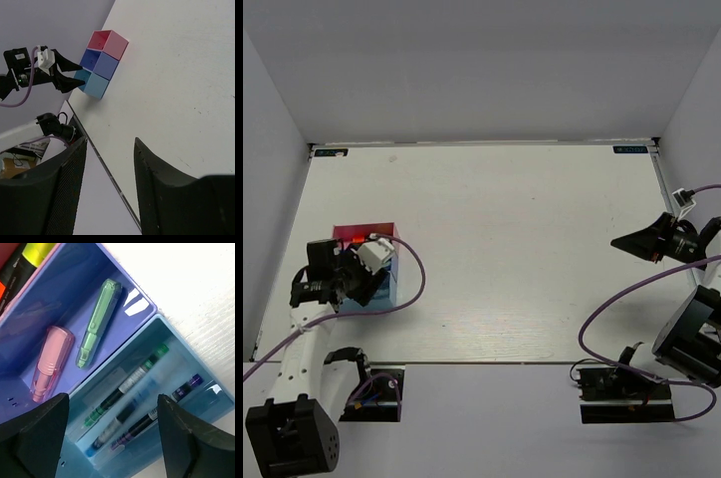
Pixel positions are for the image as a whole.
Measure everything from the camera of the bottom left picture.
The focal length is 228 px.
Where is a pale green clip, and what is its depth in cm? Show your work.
Position in the image: (97, 322)
Opposite edges: (80, 367), (114, 280)
Apparent size = √((114 − 80)² + (367 − 280)²) = 93 px
Actual size ≈ 8.4 cm
Depth = focal length × actual size ÷ apparent size = 228 × 8.4 ÷ 93 = 20.6 cm
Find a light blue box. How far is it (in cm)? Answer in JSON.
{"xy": [202, 406], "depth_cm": 17.3}
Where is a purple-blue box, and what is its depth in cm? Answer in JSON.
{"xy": [3, 377], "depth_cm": 23.3}
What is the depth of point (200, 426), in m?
0.092
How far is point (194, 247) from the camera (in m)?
0.189
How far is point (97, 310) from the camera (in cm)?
19.3
